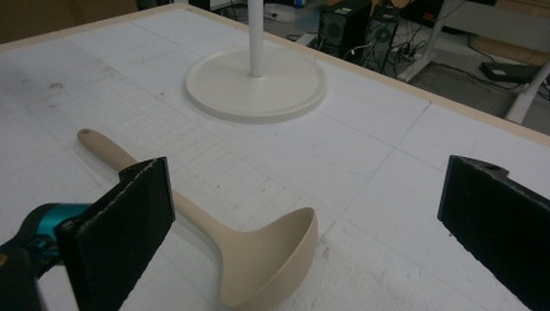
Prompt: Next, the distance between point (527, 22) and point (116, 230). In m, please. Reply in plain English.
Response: The distance separating point (527, 22) and point (116, 230) is roughly 2.164 meters.

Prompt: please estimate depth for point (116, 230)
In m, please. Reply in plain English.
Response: In this image, the depth of point (116, 230) is roughly 0.062 meters.

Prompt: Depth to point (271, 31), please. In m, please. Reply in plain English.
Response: Point (271, 31) lies at roughly 2.365 meters from the camera.

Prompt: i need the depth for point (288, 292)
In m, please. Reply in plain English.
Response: The range from the camera to point (288, 292) is 0.165 meters.

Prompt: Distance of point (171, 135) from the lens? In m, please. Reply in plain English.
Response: Point (171, 135) has a depth from the camera of 0.332 meters.

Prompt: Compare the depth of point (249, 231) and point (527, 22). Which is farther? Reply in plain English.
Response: Of the two, point (249, 231) and point (527, 22), the farther is point (527, 22).

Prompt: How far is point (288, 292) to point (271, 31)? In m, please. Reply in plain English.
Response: From point (288, 292) to point (271, 31) it is 2.468 meters.

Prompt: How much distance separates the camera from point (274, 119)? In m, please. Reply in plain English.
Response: Point (274, 119) sits 0.353 meters from the camera.

